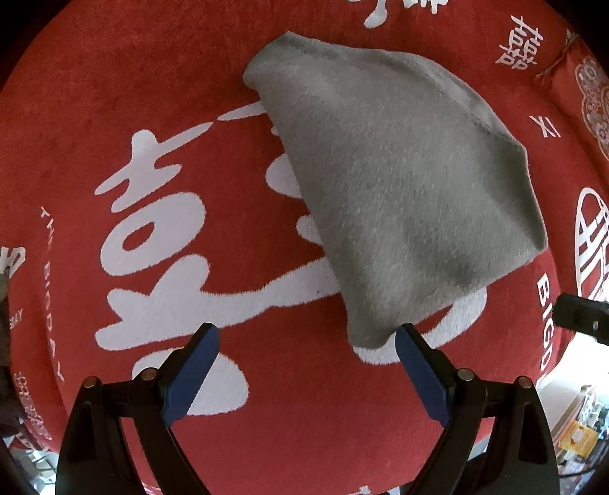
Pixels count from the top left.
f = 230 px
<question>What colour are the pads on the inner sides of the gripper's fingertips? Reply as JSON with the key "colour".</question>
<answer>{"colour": "dark blue"}</answer>
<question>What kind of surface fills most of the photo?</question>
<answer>It is a red fabric surface printed with large white characters.</answer>
<question>Distance, the spot at pixel <211, 249> to the folded grey garment located at <396, 190>?</question>
<answer>The estimated distance from the folded grey garment located at <396, 190> to the spot at pixel <211, 249> is 143 millimetres.</answer>
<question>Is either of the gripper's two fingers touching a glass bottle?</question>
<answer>No, neither is.</answer>
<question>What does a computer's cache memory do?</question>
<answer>It keeps frequently used data close at hand so that the processor can reach it faster.</answer>
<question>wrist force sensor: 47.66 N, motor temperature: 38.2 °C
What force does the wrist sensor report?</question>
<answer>The wrist sensor reports a force of 47.66 N.</answer>
